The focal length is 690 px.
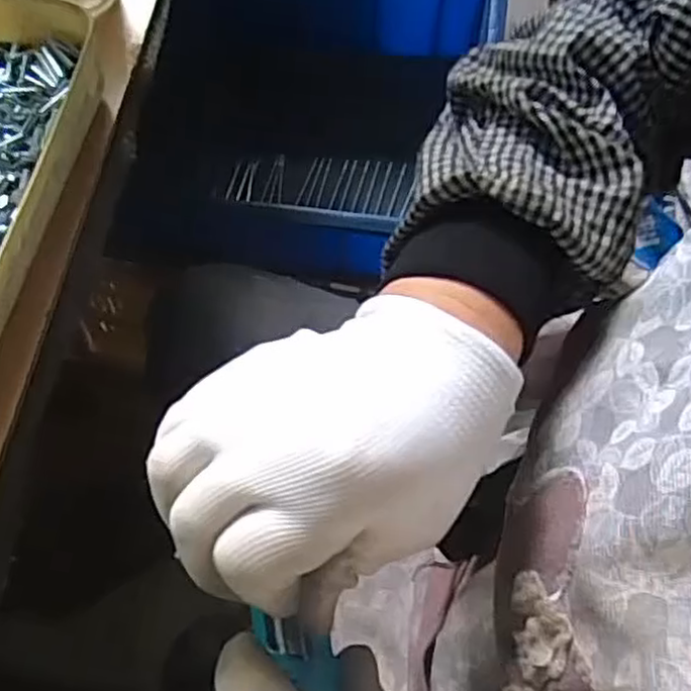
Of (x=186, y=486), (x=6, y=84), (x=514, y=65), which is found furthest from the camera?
(x=6, y=84)

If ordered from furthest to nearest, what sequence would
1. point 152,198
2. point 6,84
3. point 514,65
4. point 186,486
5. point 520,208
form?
point 152,198, point 6,84, point 514,65, point 520,208, point 186,486

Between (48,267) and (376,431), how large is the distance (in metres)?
0.246

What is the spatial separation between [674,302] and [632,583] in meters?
0.094

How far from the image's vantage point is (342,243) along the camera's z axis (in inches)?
28.57

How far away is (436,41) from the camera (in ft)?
2.556

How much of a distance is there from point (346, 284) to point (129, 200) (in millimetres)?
242

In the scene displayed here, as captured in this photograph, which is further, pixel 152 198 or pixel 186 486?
pixel 152 198

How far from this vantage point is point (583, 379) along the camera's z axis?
0.884 feet

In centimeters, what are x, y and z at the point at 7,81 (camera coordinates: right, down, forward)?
(-19.8, -15.4, 37.6)

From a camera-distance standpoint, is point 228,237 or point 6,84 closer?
point 6,84

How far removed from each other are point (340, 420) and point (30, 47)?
12.88 inches

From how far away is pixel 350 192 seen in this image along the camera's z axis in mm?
763

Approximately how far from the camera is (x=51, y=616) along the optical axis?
0.753 m

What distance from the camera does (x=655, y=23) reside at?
0.293 metres

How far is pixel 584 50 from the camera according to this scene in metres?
0.290

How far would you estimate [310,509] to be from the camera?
195 millimetres

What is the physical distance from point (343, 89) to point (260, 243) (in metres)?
0.259

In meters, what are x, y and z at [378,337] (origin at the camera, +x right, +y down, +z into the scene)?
(0.009, -0.003, 0.241)

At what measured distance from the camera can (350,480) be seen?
194mm

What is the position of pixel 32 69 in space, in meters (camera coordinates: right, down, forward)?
(-0.184, -0.162, 0.380)

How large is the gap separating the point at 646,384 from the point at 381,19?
2.055 ft
